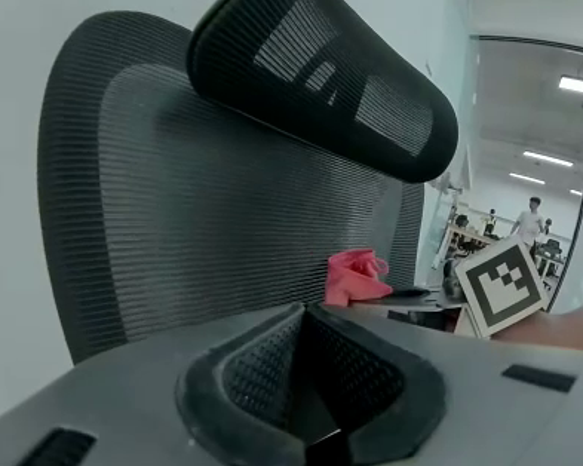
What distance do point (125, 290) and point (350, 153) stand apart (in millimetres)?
254

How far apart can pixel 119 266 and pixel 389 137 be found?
304 mm

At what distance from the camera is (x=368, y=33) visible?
0.190m

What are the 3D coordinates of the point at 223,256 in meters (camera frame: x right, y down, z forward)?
(-0.056, 0.020, 0.182)

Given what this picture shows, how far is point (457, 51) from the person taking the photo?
0.763 m

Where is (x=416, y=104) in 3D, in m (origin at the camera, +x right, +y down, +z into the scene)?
(0.168, -0.168, 0.243)

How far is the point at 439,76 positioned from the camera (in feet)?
2.228

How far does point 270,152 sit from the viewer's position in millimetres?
196

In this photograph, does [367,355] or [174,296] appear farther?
[174,296]

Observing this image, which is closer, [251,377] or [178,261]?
[251,377]

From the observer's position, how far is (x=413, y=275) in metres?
0.383

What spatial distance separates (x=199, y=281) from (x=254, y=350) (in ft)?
0.362

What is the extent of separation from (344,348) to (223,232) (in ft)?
0.431

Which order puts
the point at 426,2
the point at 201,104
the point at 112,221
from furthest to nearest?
1. the point at 426,2
2. the point at 201,104
3. the point at 112,221

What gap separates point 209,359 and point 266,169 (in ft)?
0.531

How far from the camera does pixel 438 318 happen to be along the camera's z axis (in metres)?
0.185

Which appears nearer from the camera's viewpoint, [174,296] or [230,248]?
[174,296]

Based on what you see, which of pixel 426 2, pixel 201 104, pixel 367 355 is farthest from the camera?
pixel 426 2

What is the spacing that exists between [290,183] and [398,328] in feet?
0.532

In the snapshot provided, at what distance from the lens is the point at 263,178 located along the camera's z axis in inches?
7.70

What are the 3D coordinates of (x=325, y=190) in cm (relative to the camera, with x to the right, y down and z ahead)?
(3.8, -4.7, 24.3)

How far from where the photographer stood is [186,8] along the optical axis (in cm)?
15.2

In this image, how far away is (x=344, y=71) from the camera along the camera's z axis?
179 millimetres
